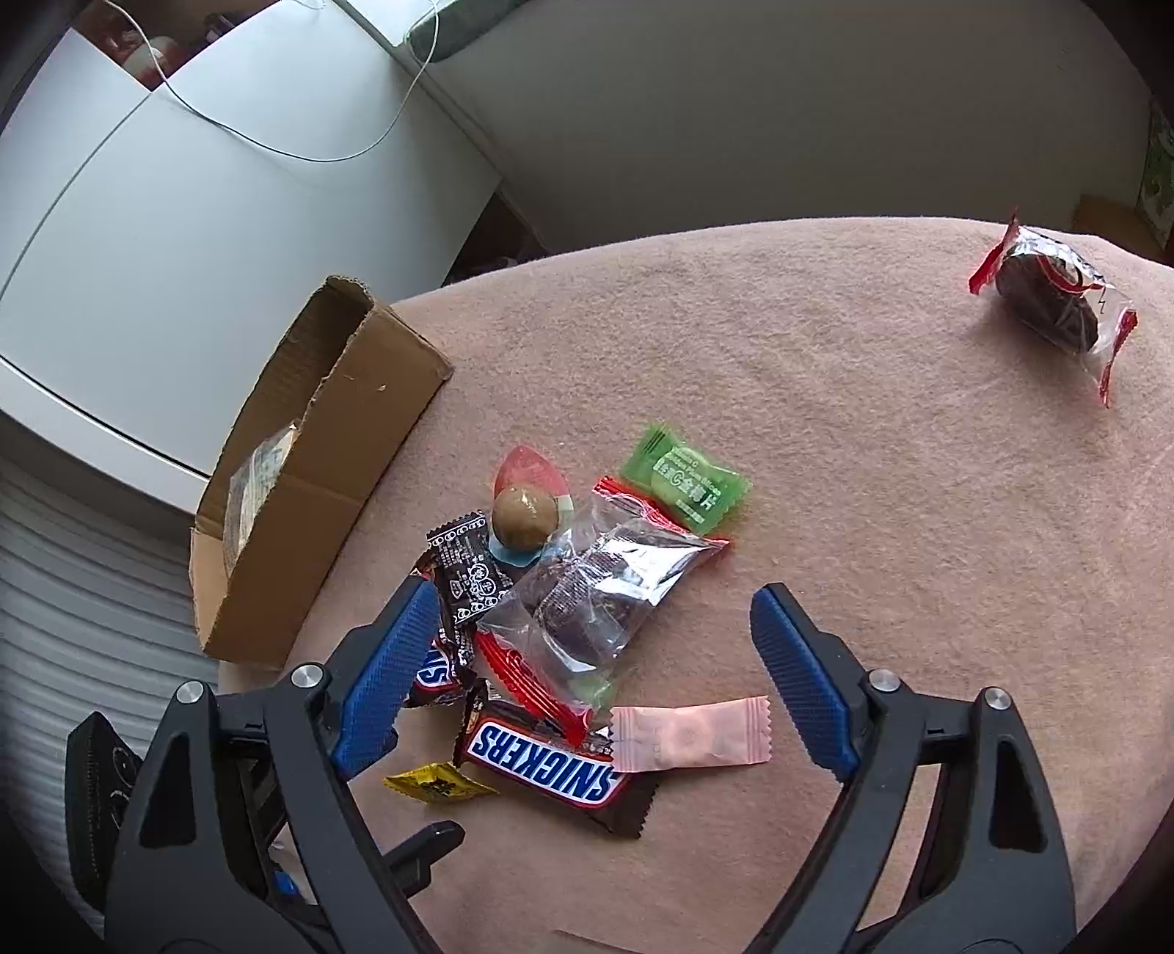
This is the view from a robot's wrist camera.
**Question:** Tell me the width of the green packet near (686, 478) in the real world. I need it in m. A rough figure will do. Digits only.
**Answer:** 0.02

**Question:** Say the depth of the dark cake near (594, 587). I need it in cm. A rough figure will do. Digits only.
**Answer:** 13

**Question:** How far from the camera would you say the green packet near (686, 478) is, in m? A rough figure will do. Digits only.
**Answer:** 0.16

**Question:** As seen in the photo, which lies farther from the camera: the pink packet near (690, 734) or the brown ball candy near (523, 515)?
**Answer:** brown ball candy

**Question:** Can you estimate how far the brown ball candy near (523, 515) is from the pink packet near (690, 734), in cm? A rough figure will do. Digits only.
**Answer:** 10

